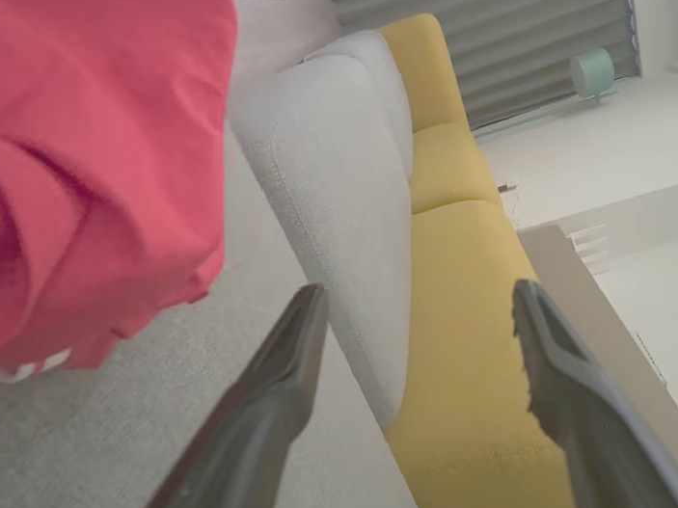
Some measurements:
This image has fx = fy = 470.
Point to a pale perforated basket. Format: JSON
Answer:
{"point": null}
Can you tell how far the spot at pixel [283, 266] is from the camera? Report lengths in cm. Format: JSON
Answer:
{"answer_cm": 43.9}
